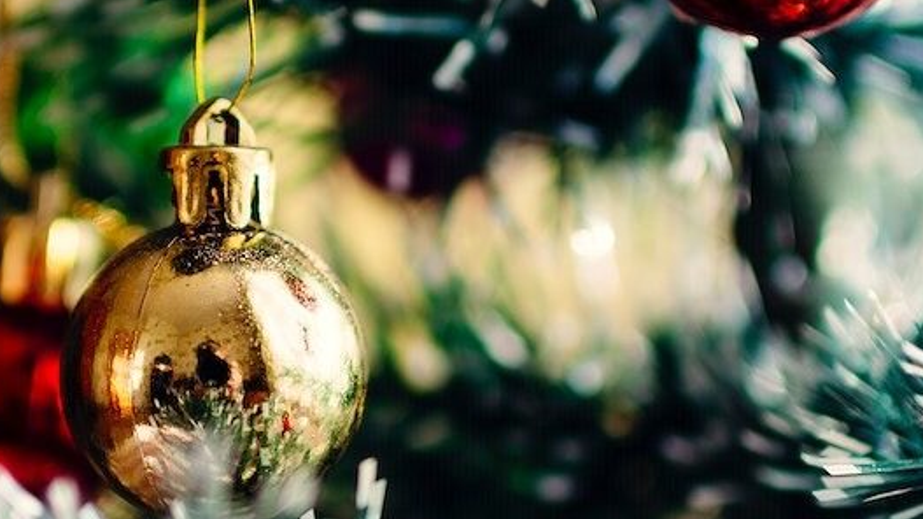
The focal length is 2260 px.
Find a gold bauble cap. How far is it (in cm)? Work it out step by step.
Pixel: (48, 251)
Opposite edges: (28, 305), (63, 181)
Span in the image = √((63 - 28)² + (305 - 181)²) = 129 px
True span ≈ 1.8 cm
Depth = focal length · true span / span in the image = 2260 · 1.8 / 129 = 31.5 cm
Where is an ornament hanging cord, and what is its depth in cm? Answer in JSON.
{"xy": [6, 85], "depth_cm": 32.1}
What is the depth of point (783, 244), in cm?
30.8
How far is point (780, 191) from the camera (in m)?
0.31
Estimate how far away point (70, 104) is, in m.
0.33
